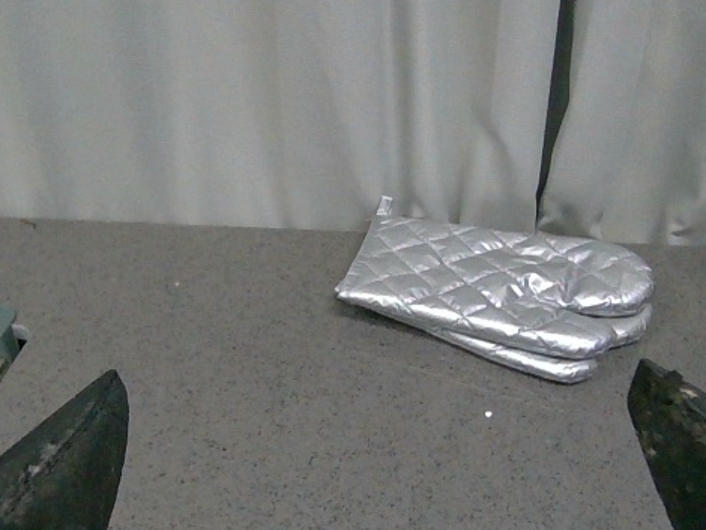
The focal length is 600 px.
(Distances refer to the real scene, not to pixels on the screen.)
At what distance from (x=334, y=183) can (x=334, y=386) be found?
243 mm

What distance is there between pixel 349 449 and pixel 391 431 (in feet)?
0.115

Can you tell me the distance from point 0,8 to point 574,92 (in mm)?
531

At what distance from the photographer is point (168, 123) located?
0.589 m

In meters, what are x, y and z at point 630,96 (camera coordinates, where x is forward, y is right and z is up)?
(0.568, 0.254, 0.155)

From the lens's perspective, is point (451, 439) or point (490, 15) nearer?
point (451, 439)

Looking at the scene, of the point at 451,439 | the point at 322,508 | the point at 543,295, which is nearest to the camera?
the point at 322,508

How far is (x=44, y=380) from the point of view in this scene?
1.459 ft

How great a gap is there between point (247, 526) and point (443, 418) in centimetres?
16.2

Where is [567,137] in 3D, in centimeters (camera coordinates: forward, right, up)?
(58.8, 20.4, 12.2)

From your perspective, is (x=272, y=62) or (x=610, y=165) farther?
(x=610, y=165)

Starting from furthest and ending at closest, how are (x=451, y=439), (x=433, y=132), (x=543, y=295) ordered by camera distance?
(x=433, y=132) > (x=543, y=295) > (x=451, y=439)

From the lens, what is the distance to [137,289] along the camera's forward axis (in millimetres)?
544

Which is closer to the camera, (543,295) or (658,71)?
(543,295)

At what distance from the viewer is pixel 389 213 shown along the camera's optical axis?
61.5cm

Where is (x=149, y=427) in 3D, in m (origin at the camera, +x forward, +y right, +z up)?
(0.411, -0.143, -0.114)

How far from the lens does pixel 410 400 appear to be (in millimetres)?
452

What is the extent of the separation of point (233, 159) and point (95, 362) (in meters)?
0.250

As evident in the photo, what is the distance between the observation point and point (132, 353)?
1.553 ft

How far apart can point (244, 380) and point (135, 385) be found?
0.082m

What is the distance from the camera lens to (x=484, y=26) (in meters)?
0.542

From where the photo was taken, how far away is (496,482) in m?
0.395

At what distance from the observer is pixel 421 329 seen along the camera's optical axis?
0.505 metres
